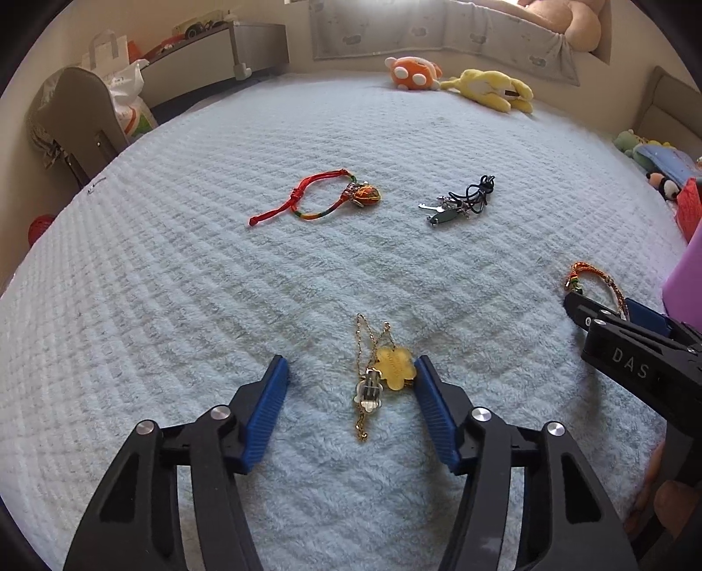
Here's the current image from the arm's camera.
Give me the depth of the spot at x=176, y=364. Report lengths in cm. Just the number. 11.7
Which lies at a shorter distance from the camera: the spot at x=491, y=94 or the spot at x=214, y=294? spot at x=214, y=294
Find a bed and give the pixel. x=176, y=308
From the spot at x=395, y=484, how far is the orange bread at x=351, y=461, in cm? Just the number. No orange bread visible
